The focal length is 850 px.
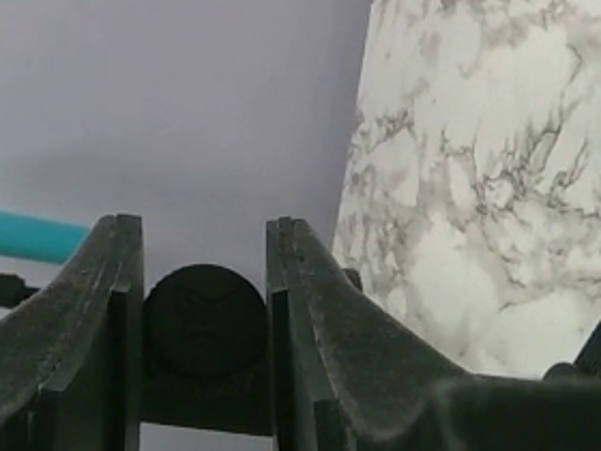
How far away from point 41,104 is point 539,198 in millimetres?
526

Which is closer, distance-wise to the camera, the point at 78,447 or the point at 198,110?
the point at 78,447

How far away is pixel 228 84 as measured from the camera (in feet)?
2.48

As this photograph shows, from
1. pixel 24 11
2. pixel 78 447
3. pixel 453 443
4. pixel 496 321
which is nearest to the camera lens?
pixel 453 443

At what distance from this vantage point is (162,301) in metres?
0.14

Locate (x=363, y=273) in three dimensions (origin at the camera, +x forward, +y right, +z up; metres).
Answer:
(0.559, 0.040, -0.030)

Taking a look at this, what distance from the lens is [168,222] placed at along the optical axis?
2.493 feet

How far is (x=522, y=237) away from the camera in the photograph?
0.33 metres

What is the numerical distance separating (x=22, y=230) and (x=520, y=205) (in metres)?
0.41

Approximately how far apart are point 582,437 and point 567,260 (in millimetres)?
275

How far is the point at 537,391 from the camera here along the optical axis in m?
0.04

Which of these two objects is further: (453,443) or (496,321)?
(496,321)

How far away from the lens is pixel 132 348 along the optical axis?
0.372 ft

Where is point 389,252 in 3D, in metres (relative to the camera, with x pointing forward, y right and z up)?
(0.506, 0.052, -0.015)

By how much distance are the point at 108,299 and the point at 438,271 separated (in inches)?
13.03

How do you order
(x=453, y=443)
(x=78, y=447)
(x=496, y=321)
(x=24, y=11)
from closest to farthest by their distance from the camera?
1. (x=453, y=443)
2. (x=78, y=447)
3. (x=496, y=321)
4. (x=24, y=11)

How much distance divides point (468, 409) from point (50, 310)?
0.235ft

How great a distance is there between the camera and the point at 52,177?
0.74 m

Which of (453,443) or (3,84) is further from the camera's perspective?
(3,84)

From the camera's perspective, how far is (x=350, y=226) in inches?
23.82

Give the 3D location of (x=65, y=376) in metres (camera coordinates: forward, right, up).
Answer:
(0.080, -0.022, -0.014)

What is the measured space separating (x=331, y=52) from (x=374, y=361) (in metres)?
0.70

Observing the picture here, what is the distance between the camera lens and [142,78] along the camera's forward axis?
74.2cm
